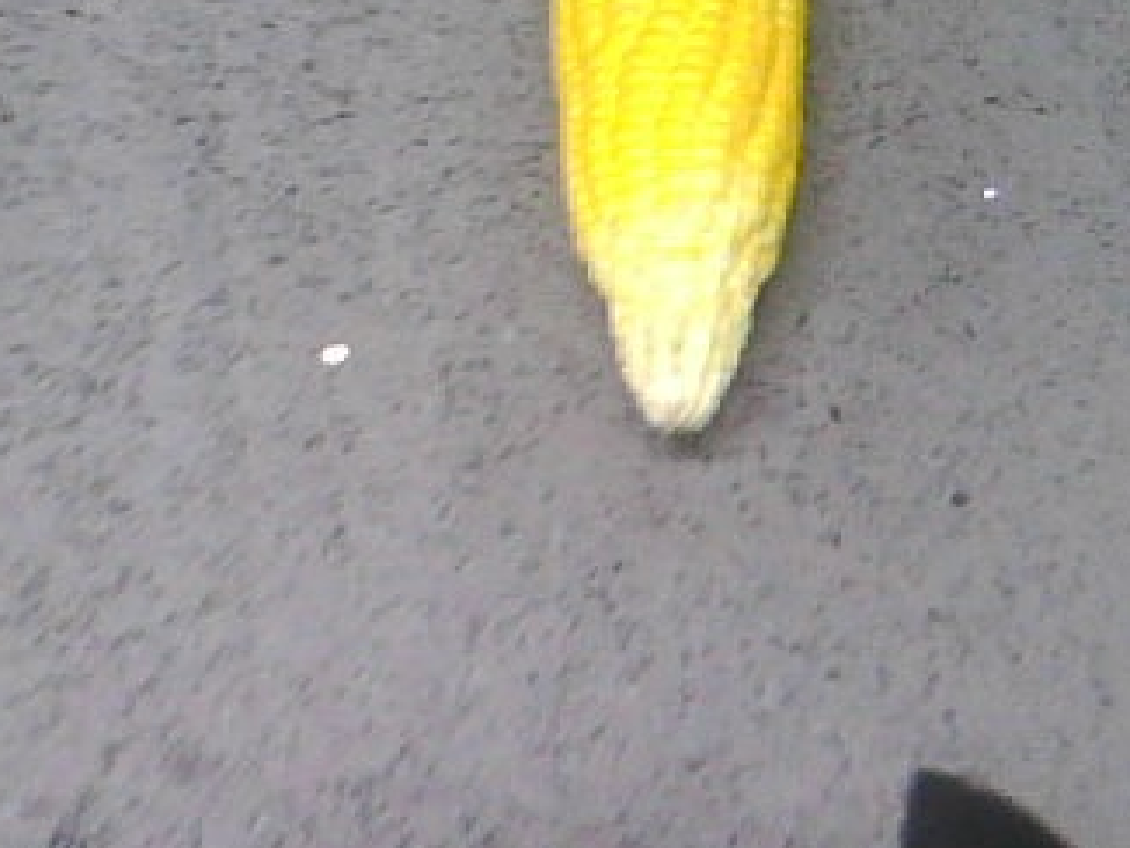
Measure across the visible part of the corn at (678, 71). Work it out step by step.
Physical size ≈ 4.5 cm
Edges: (554, 71), (804, 71)
Apparent size = 804 − 554 = 250 px
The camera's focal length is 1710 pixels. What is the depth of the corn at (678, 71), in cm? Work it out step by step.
Depth = focal length × physical size ÷ apparent size = 1710 × 4.5 ÷ 250 = 30.8 cm
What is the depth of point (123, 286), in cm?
33.2
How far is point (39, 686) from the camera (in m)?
0.293
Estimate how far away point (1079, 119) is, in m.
0.356
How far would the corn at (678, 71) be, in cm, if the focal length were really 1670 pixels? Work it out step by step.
Depth = focal length × physical size ÷ apparent size = 1670 × 4.5 ÷ 250 = 30.1 cm
